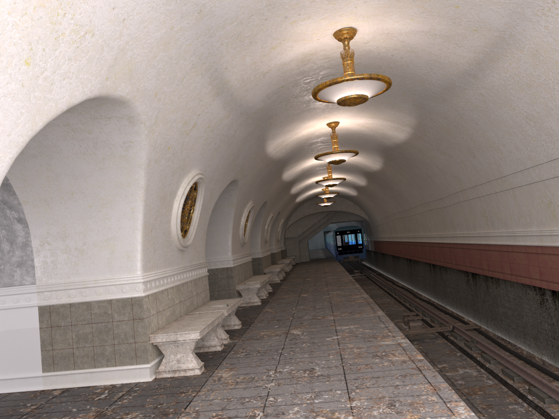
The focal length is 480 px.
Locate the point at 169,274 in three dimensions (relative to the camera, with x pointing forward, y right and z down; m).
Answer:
(6.66, -1.51, 0.89)

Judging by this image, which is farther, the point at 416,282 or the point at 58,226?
the point at 416,282

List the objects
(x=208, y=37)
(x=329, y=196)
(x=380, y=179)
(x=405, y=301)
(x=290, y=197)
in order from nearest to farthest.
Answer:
(x=208, y=37)
(x=405, y=301)
(x=380, y=179)
(x=329, y=196)
(x=290, y=197)

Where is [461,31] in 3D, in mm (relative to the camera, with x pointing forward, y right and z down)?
(5745, 2160, -2115)

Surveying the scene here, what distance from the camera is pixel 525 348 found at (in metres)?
8.91

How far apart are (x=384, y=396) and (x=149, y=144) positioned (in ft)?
11.4

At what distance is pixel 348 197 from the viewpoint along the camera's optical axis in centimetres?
2832

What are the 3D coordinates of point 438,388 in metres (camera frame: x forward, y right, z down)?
(4.33, 1.42, 1.60)

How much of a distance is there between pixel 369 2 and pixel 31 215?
461 cm

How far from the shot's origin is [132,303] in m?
5.66

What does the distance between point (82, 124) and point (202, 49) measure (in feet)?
4.61

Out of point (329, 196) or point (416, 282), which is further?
point (329, 196)

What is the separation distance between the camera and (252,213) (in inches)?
542

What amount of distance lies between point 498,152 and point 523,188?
0.72m

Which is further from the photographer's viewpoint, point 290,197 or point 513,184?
point 290,197

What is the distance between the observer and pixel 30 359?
5.72 meters

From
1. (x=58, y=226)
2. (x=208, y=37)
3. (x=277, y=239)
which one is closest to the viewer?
(x=208, y=37)

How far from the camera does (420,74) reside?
7.40 meters

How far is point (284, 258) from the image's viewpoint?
29.5 metres

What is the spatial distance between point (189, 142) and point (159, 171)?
76 cm

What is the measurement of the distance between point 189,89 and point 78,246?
2278 mm

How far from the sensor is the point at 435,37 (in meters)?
6.10

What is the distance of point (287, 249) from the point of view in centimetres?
3173
